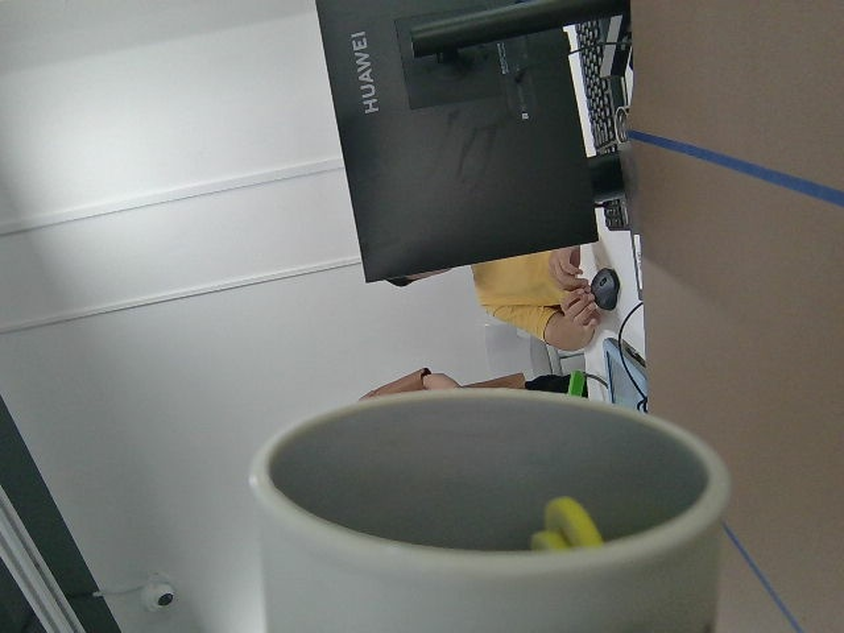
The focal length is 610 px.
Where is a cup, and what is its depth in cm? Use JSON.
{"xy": [402, 501], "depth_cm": 15.1}
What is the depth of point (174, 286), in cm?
271.9
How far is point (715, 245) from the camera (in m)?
0.564
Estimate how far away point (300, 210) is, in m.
2.645
